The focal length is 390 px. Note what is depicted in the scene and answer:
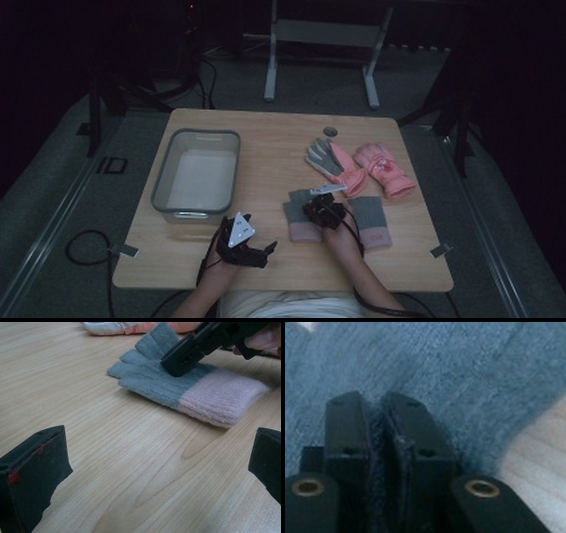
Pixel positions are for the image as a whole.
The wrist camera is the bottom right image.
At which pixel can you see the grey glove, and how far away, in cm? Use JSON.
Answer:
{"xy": [421, 348], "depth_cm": 10.4}

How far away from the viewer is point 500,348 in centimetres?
10.3

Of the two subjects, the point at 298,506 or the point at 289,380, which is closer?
the point at 298,506

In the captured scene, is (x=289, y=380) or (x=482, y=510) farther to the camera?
(x=289, y=380)

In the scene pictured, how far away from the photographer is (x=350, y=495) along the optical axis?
73 millimetres

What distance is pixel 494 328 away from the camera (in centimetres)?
10.5

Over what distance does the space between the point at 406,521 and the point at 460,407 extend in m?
0.034

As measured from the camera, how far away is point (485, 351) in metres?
0.103

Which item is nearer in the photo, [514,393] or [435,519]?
[435,519]

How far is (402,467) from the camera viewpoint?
7.7 centimetres

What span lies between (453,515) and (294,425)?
0.044m

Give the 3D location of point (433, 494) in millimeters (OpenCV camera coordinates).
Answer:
(1, 12, 76)

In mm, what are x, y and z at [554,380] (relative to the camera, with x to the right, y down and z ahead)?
(30, -12, 104)

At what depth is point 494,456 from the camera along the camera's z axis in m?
0.101

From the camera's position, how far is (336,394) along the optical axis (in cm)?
9.5

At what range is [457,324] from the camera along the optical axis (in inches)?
4.19

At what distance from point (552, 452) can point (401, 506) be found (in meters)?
0.065

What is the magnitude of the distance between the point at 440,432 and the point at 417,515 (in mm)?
17
